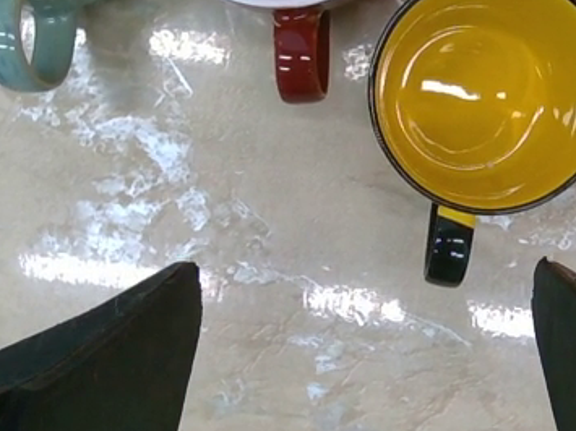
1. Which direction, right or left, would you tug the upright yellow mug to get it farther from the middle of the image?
Right
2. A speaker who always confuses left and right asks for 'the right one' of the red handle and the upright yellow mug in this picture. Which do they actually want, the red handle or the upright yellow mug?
The red handle
